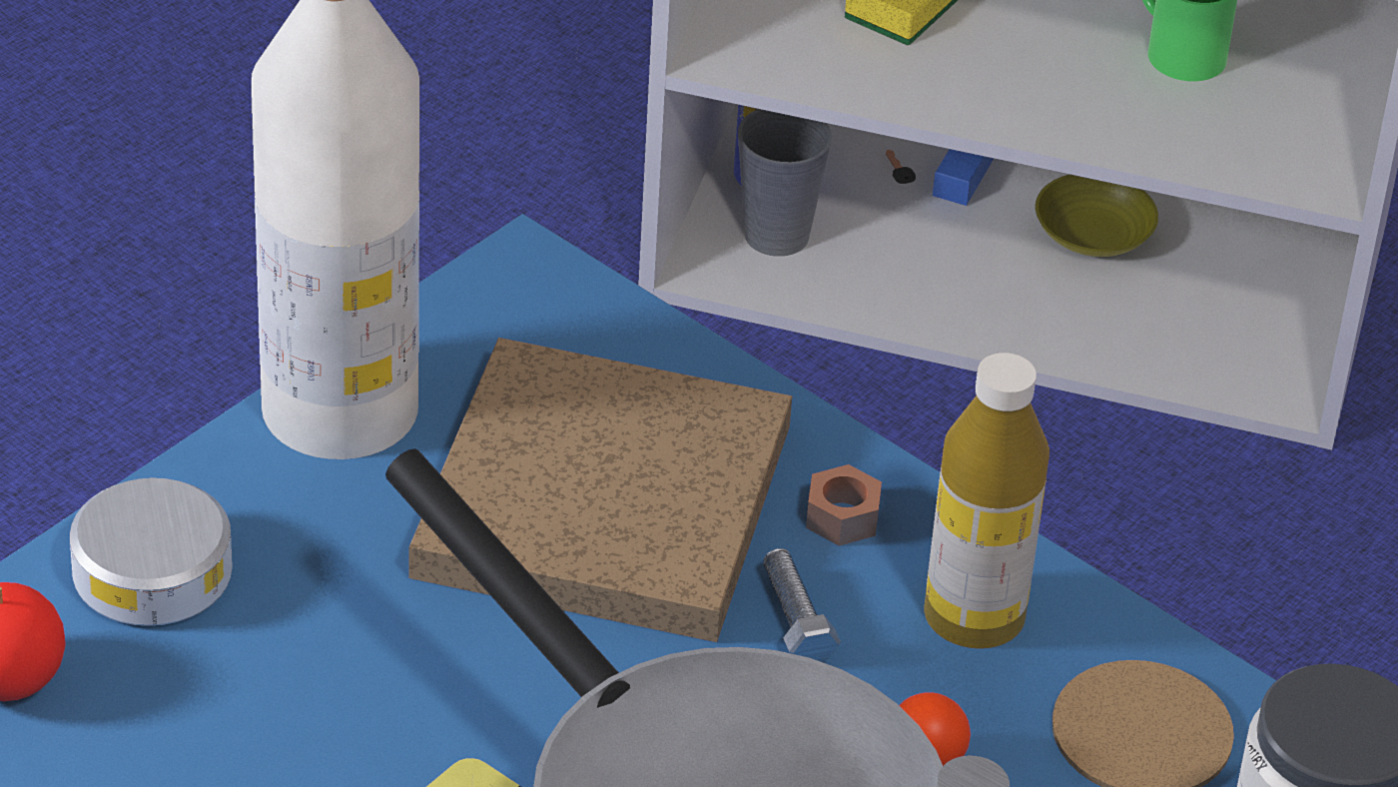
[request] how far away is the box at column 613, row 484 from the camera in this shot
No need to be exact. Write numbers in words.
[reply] seven feet
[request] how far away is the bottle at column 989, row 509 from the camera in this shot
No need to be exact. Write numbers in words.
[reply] seven feet
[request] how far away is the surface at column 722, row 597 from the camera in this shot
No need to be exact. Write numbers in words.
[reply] seven feet
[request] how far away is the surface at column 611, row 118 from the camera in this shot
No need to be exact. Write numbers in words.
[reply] twelve feet
